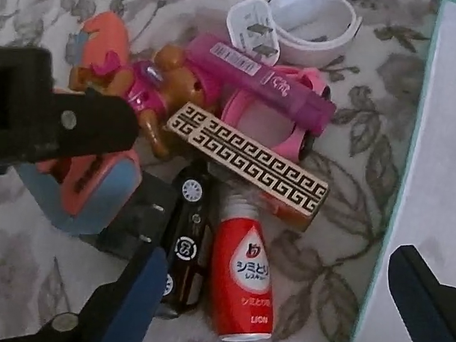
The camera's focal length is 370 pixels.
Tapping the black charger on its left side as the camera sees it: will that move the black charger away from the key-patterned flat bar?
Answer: no
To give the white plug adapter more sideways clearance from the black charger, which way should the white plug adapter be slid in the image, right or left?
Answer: right
